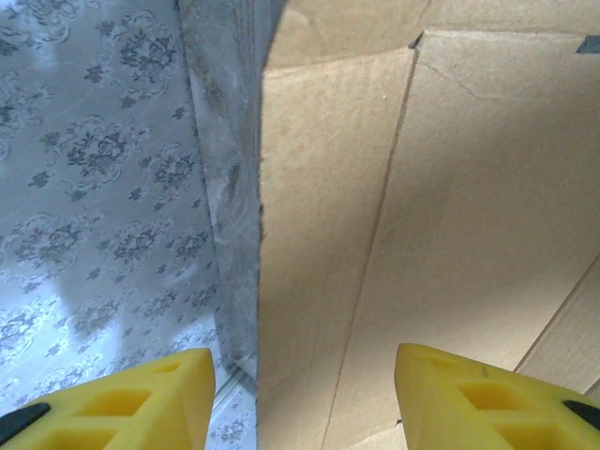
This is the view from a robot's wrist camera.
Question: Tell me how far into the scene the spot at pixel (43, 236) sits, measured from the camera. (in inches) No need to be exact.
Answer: Depth: 11 inches.

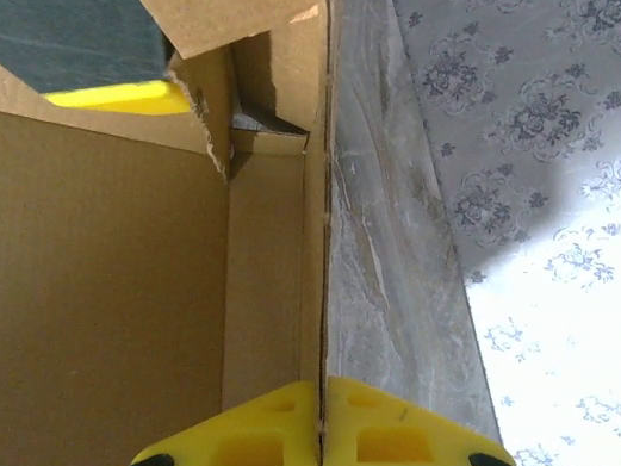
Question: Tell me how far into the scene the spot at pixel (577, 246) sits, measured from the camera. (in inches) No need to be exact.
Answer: Depth: 14 inches.

